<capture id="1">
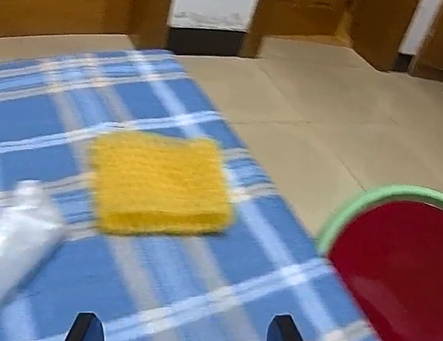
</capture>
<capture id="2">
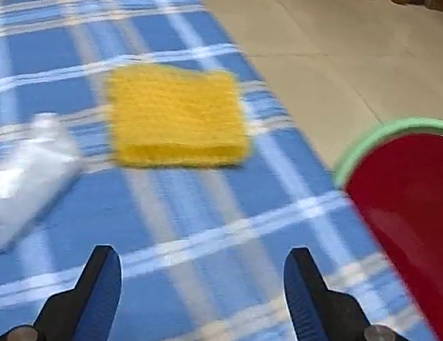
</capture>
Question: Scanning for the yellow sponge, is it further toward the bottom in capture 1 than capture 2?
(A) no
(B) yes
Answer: B

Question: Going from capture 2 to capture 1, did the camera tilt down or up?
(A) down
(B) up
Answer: B

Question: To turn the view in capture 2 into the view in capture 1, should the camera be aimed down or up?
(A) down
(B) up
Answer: B

